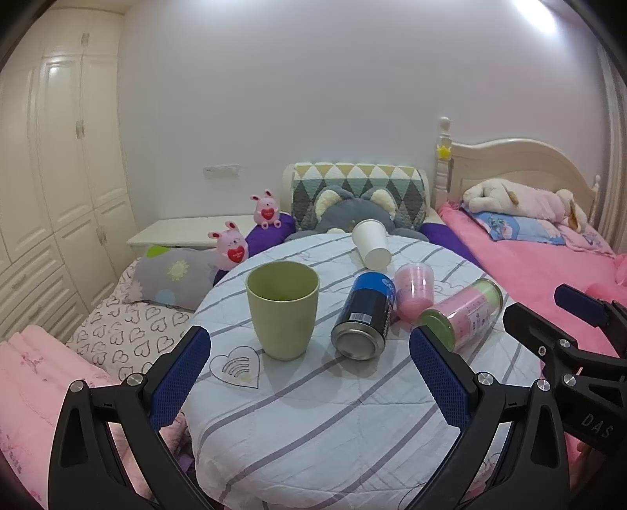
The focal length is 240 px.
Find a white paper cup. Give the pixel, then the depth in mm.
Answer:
(370, 243), 431 mm

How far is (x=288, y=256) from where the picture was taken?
19.60 inches

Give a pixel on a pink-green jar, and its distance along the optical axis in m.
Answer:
(464, 314), 0.235 m

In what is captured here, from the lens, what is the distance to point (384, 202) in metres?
1.012

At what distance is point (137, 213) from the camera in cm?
162.5

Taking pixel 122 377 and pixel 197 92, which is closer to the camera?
pixel 122 377

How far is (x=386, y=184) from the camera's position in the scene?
3.557 feet

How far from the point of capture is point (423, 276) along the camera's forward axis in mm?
314

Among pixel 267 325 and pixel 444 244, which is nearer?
pixel 267 325

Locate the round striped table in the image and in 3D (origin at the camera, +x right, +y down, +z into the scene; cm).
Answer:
(332,424), at (2.3, 16.3, 19.6)

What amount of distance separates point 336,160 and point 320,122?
230 millimetres

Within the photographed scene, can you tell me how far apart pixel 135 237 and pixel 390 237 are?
1.576 metres

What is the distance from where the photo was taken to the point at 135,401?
5.1cm

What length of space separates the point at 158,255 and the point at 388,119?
140.1 cm

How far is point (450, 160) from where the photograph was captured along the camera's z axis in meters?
1.073

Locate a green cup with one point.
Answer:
(283, 307)

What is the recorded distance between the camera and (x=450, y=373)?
68 millimetres

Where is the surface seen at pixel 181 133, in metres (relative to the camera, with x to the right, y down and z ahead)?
(-0.821, -0.802, 1.256)

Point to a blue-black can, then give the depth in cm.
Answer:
(366,315), 25.4 cm

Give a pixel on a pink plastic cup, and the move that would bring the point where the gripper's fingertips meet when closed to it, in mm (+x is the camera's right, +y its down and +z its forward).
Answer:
[414,291], offset (141, 10, 169)

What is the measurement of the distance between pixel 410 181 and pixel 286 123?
0.717m

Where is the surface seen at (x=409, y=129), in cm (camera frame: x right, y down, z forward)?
(53.2, -67.6, 106.2)

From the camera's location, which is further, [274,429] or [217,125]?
[217,125]
